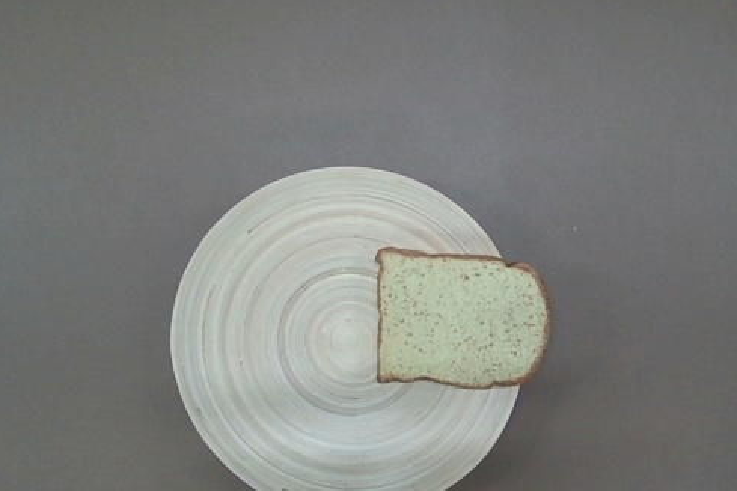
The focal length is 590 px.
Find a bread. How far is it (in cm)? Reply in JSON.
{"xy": [464, 318], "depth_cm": 47.7}
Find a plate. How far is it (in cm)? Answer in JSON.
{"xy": [276, 314], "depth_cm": 51.3}
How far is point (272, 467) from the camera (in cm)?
51.4
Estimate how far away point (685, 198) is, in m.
0.511
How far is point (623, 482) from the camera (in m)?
0.542
